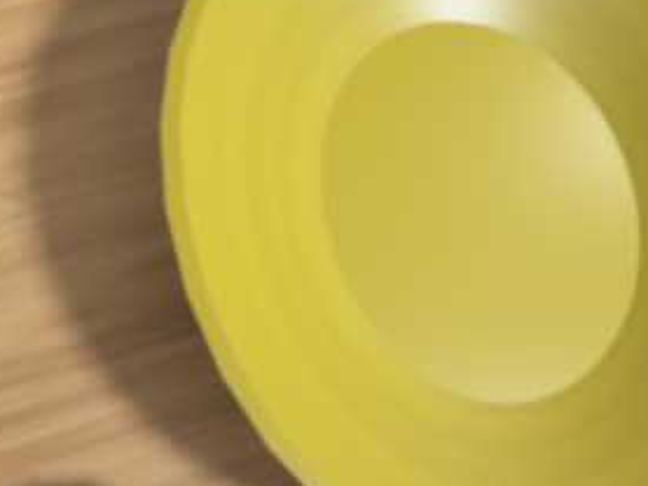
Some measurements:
**Question:** What depth does the camera see the surface at (x=534, y=311) at in mm?
**Answer:** ~150 millimeters

**Question:** What depth does the camera see the surface at (x=300, y=199) at in mm?
**Answer:** ~132 millimeters

**Question:** What depth does the camera see the plate at (x=469, y=213) at in mm?
**Answer:** ~148 millimeters

**Question:** What depth does the camera see the surface at (x=221, y=31) at in mm?
**Answer:** ~116 millimeters

**Question:** What depth does the camera see the surface at (x=394, y=290) at in mm?
**Answer:** ~138 millimeters

**Question:** What depth does the camera see the surface at (x=611, y=328) at in mm?
**Answer:** ~158 millimeters

**Question:** How far off is the surface at (x=195, y=477) from whoever took this picture in mm?
**Answer:** ~122 millimeters

